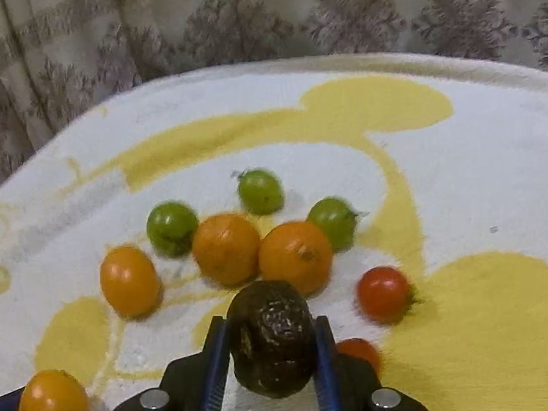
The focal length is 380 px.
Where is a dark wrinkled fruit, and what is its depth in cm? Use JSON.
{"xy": [269, 320], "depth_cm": 10.7}
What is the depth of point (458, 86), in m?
0.339
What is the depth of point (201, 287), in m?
0.217
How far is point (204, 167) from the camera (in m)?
0.305
